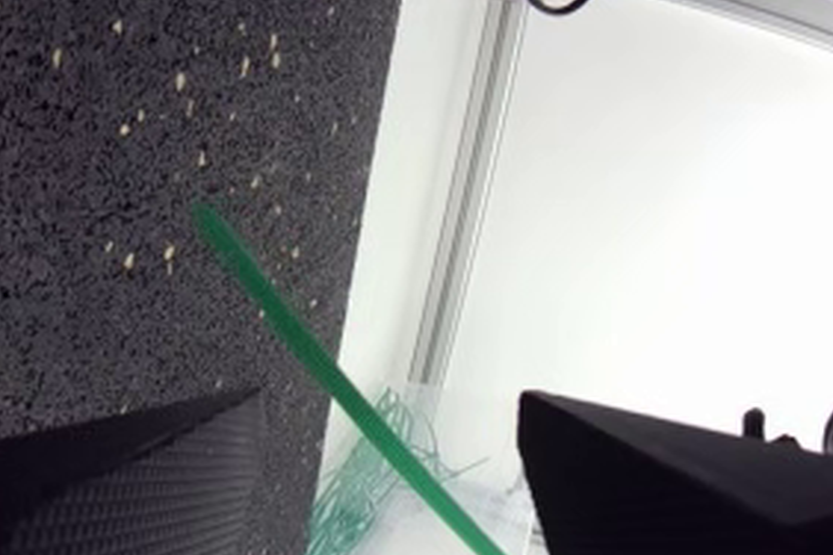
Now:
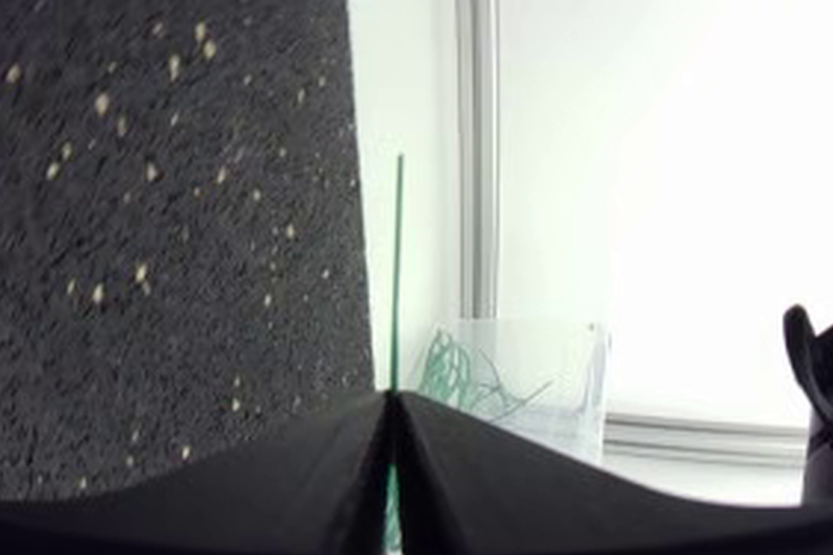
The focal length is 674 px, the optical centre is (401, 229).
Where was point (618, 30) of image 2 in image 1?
[619, 139]
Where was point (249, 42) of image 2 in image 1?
[308, 64]
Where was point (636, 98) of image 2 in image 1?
[621, 207]
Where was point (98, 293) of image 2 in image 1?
[130, 260]
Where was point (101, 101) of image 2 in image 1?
[180, 79]
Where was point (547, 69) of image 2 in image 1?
[543, 161]
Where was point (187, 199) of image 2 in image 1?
[223, 195]
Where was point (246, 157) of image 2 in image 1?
[278, 172]
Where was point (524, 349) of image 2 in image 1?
[463, 423]
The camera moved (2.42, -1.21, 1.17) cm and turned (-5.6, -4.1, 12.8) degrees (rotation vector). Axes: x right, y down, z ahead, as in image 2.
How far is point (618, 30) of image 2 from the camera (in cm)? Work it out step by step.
Match in image 1: (619, 139)
Lens distortion: too large to triangulate
Depth ≈ 69.1 cm
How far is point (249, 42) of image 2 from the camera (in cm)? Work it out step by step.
Match in image 1: (308, 64)
Lens distortion: too large to triangulate
Depth ≈ 25.8 cm
